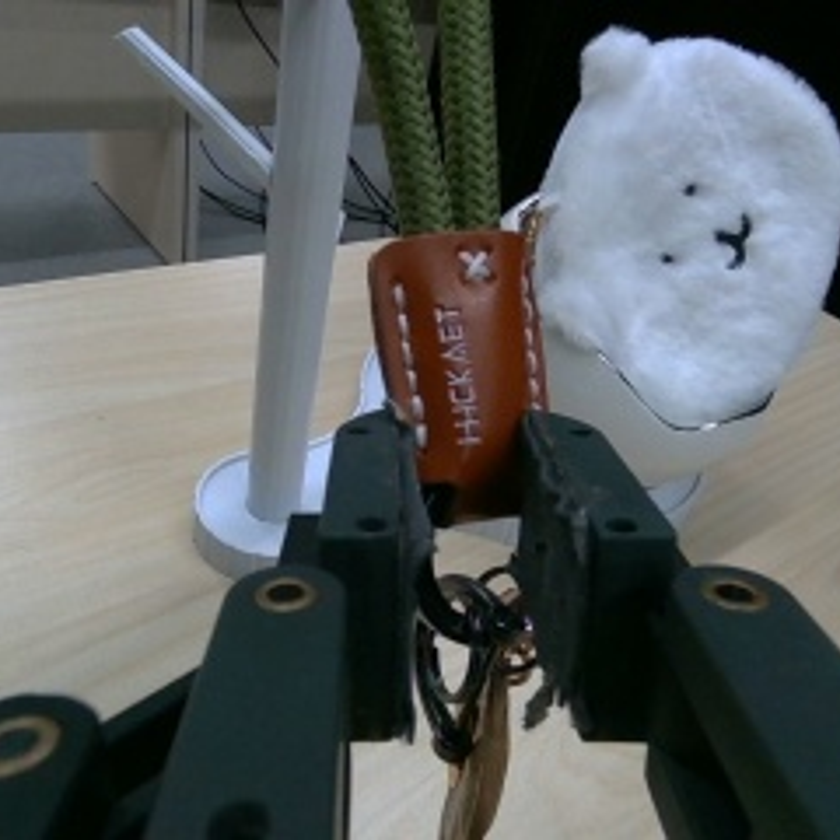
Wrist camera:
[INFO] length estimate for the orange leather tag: 0.034 metres
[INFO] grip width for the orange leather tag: 0.020 metres
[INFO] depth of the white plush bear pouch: 0.282 metres
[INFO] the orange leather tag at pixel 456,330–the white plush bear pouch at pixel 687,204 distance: 0.227 metres
